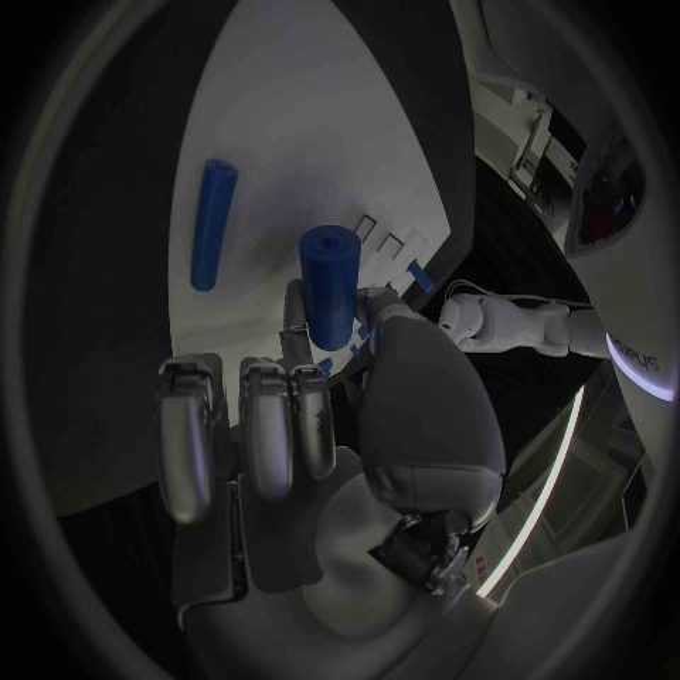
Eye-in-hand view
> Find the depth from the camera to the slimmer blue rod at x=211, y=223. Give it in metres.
It's 0.06 m away.
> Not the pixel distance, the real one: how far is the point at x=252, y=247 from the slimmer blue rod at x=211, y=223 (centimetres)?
Roughly 4 cm in a straight line.
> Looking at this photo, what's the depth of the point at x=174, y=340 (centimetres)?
I'd say 10 cm.
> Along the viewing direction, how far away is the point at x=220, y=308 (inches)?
Its depth is about 5 in.
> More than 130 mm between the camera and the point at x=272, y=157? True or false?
false
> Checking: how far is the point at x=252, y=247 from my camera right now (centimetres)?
It's roughly 10 cm from the lens.
